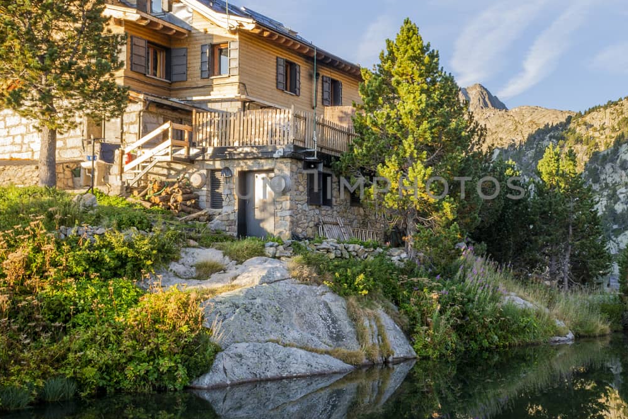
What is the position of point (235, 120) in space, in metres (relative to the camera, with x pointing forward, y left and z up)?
(23.56, 2.75, 3.18)

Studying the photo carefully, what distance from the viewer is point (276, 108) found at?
2714cm

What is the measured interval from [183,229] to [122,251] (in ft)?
12.7

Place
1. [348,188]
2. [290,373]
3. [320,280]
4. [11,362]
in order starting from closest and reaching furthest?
[11,362], [290,373], [320,280], [348,188]

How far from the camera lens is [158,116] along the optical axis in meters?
27.7

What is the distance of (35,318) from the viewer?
13.3 metres

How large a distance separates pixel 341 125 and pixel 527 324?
10.1m

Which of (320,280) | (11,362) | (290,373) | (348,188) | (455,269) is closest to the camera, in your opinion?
(11,362)

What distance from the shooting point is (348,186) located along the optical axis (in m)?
25.3

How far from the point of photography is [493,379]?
14379 millimetres

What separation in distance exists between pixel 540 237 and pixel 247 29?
15538 millimetres

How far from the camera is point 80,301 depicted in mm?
13829

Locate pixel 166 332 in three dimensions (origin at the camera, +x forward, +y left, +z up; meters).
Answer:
(13.76, 2.97, -2.49)

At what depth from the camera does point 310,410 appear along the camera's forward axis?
37.9ft

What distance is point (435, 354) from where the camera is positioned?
17641 millimetres

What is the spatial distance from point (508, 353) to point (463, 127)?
7.61 m

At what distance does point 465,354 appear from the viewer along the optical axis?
18353mm

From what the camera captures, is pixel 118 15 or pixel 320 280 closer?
pixel 320 280

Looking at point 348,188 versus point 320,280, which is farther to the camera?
point 348,188

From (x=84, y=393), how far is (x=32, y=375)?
0.98 m

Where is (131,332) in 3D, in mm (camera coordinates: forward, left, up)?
(13477, 3590, -2437)

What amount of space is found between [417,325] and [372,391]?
5396mm
